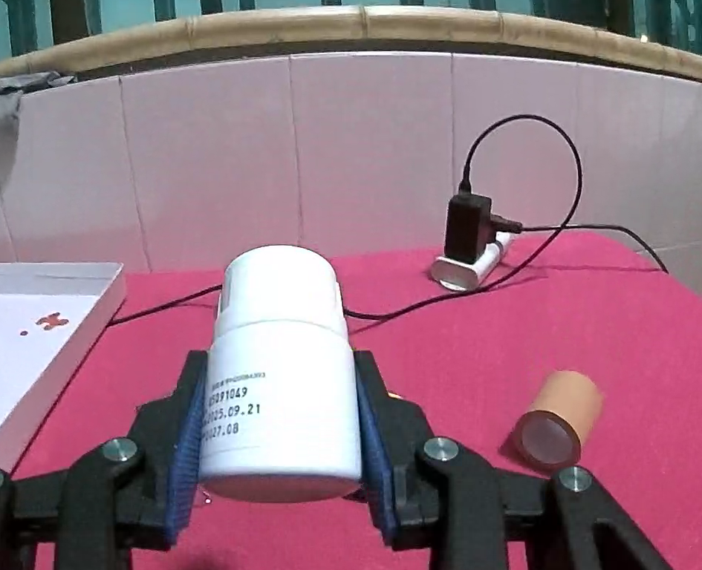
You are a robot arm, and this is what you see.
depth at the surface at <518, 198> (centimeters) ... 58.5
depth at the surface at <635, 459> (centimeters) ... 26.8
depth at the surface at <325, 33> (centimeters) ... 48.8
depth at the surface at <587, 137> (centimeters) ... 56.8
